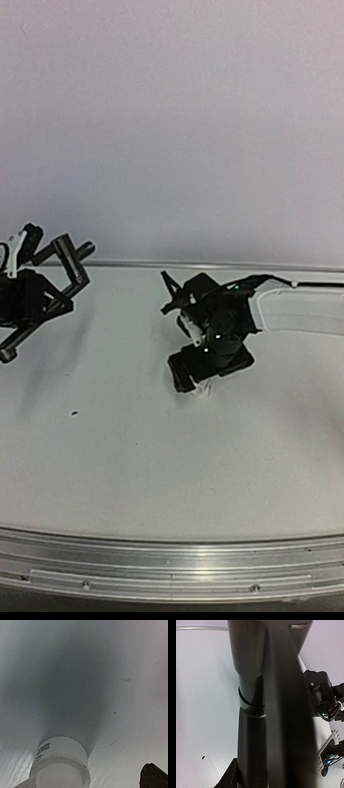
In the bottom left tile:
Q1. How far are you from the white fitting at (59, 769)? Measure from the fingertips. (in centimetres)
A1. 1.3 cm

